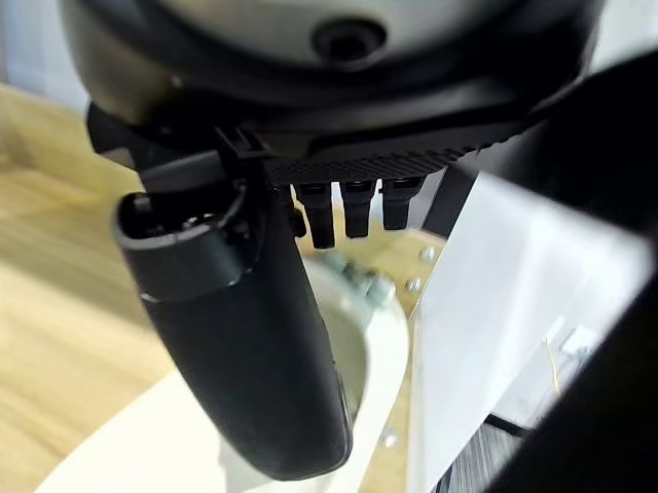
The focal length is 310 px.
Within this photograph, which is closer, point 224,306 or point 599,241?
point 224,306

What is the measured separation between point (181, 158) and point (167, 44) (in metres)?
0.019

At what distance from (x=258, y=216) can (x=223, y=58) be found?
2.7 centimetres

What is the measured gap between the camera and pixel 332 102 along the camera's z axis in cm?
4.8

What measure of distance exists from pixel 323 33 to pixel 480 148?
0.134ft

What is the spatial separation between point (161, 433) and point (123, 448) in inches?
0.62

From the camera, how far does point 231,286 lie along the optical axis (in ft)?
0.200

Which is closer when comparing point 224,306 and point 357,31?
point 357,31

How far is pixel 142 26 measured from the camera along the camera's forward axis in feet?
0.128

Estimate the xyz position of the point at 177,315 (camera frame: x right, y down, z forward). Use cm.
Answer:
(-3.0, 1.2, 6.2)

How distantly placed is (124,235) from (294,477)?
0.270ft

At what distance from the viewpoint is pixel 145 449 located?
0.143 meters

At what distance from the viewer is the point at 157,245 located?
0.055m

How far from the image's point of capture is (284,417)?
0.079 meters

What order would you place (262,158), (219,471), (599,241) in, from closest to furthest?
(262,158)
(219,471)
(599,241)

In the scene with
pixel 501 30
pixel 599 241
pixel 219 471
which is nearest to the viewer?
pixel 501 30

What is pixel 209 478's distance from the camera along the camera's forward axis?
0.463ft

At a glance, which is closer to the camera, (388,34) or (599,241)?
(388,34)

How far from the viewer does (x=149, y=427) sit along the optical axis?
5.89 inches

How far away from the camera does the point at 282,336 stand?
0.229ft

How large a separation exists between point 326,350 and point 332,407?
1.7cm

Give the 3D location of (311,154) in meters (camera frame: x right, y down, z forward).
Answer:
(-0.003, -0.020, 0.061)

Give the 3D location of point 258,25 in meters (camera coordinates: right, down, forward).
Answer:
(-0.009, -0.029, 0.039)
